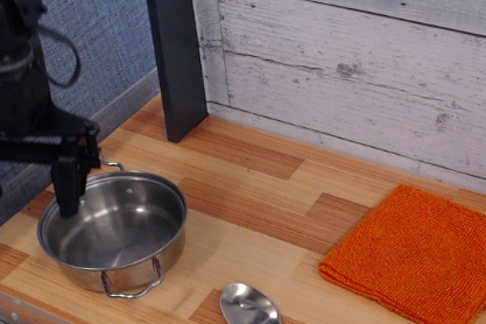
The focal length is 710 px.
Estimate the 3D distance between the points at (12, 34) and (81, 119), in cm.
6.6
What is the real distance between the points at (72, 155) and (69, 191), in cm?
2.6
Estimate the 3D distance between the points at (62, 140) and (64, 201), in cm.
4.0
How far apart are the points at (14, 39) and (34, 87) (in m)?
0.040
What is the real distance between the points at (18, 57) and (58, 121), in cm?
4.8
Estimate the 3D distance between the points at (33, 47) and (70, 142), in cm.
5.8
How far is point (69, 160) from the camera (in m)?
0.428
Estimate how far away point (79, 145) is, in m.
0.439
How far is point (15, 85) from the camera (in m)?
0.395
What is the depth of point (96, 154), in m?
0.438
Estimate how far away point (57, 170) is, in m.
0.433
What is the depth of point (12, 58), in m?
0.385
